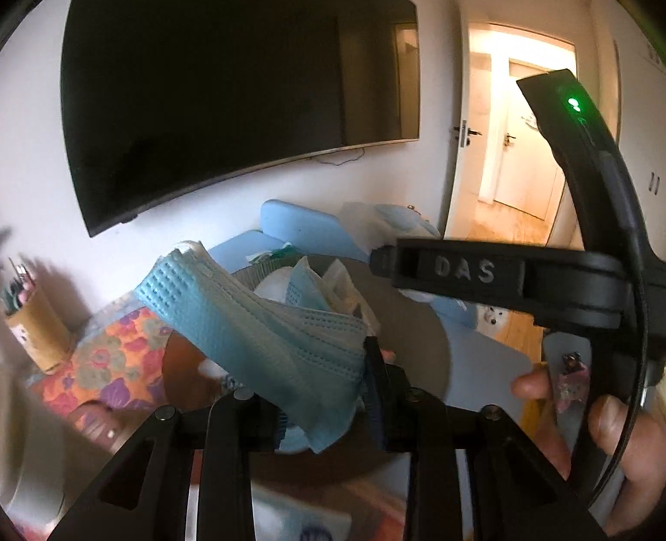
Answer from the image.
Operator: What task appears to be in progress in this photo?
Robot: A hand-held gripper appears to be picking up or moving a disposable face mask.
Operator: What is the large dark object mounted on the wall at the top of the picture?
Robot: It is a flat-screen television or display that appears to be switched off.
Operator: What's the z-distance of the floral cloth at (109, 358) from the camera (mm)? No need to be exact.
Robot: around 256 mm
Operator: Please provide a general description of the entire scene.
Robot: The photo shows an indoor room in which a black gripper holds a light blue face mask above a round, dark container or surface with crumpled white items. A floral cloth and a cup of pens or similar items are on the left, and a large dark screen is mounted on the white wall. On the right, a hand is visible near the gripper, and a doorway leads to a brightly lit area with a wooden floor.
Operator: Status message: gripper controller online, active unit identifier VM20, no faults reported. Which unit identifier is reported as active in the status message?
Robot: The active unit identifier is VM20.
